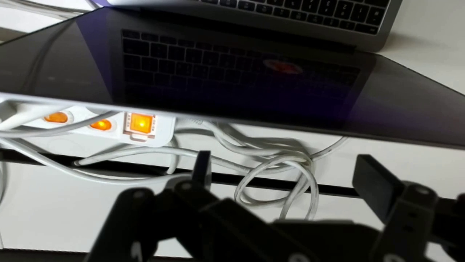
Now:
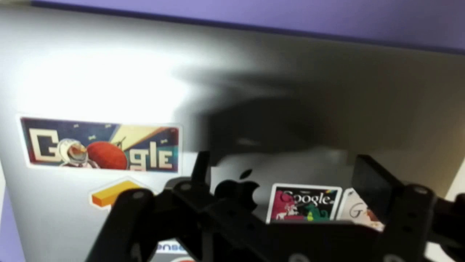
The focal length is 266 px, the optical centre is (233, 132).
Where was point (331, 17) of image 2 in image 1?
out of view
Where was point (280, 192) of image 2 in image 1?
out of view
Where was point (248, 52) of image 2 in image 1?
out of view
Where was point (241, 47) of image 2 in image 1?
out of view
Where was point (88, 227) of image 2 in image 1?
out of view
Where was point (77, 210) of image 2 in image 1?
out of view
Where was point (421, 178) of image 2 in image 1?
out of view
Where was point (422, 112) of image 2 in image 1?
out of view
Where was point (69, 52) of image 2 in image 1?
out of view
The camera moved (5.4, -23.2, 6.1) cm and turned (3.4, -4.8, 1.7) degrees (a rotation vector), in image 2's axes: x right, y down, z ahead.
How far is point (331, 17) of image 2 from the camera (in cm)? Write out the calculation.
Same point in image 1: out of view, so can't triangulate
Depth by eye ≈ 15.4 cm
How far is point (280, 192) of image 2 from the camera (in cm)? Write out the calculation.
Same point in image 1: out of view, so can't triangulate
Depth by eye ≈ 19.1 cm
